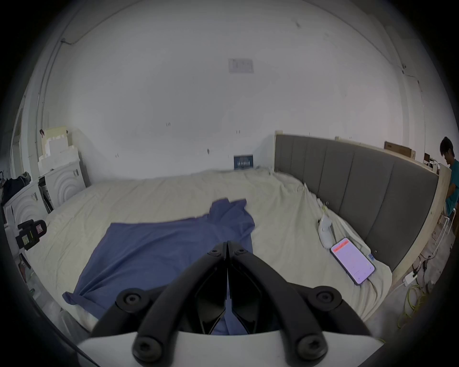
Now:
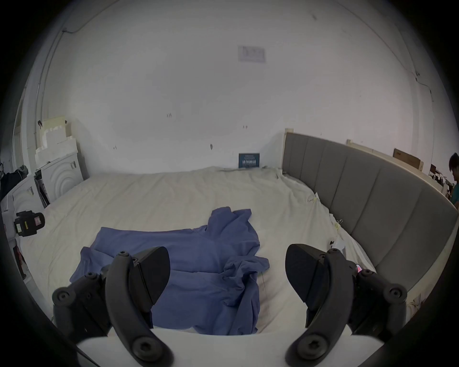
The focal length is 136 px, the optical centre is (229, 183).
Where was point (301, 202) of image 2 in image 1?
[291, 192]
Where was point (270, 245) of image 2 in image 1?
[264, 225]
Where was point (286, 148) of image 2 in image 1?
[276, 148]
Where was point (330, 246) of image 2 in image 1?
[318, 223]
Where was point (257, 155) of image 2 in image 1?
[251, 156]
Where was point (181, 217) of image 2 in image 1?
[185, 209]
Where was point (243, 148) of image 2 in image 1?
[237, 151]
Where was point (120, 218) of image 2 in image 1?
[128, 214]
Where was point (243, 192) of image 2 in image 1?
[239, 187]
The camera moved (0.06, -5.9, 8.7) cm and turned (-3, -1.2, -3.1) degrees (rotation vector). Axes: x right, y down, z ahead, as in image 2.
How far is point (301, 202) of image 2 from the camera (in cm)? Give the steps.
Match in image 1: (291, 192)
Lens distortion: too large to triangulate
Estimated depth ≈ 56.6 cm
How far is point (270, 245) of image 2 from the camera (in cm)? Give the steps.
Match in image 1: (264, 225)
Lens distortion: too large to triangulate
Estimated depth ≈ 38.4 cm
